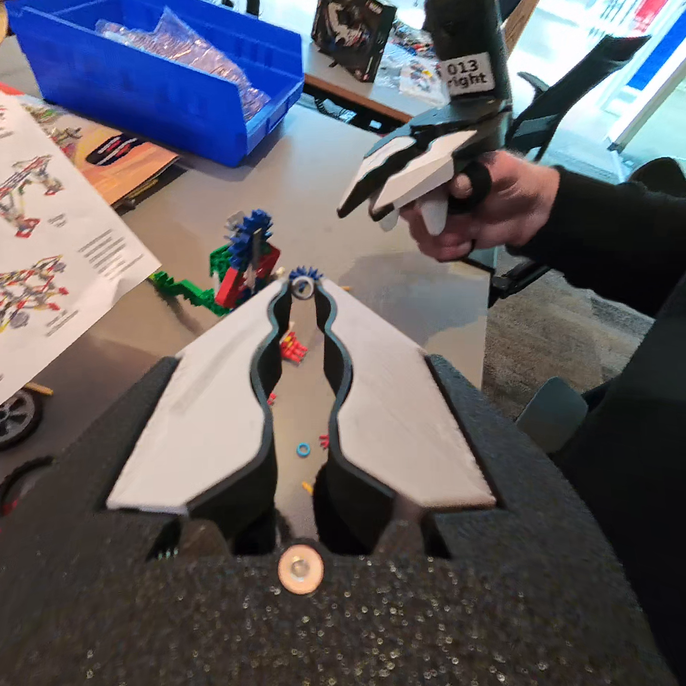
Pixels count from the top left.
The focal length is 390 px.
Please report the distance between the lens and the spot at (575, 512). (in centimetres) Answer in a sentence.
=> That's 6.7 cm.
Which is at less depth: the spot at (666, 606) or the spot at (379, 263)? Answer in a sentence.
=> The spot at (666, 606) is nearer the lens.
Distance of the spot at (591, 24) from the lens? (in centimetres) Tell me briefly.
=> Roughly 442.6 cm.
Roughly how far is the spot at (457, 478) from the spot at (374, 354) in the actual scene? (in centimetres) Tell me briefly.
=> Roughly 3.6 cm in a straight line.
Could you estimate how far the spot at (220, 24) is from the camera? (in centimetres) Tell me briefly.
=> About 50.1 cm.
